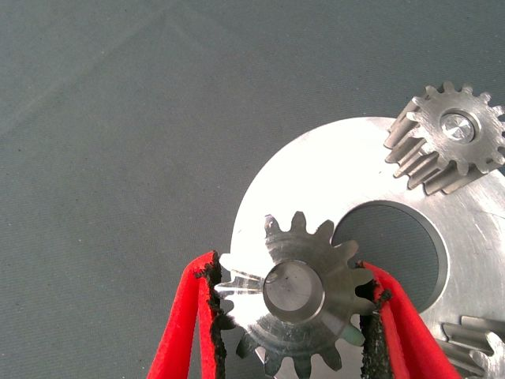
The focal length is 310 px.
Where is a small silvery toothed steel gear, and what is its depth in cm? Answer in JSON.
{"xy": [446, 140], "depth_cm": 11.3}
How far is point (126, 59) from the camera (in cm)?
16.9
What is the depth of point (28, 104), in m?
0.16
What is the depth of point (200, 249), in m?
0.14
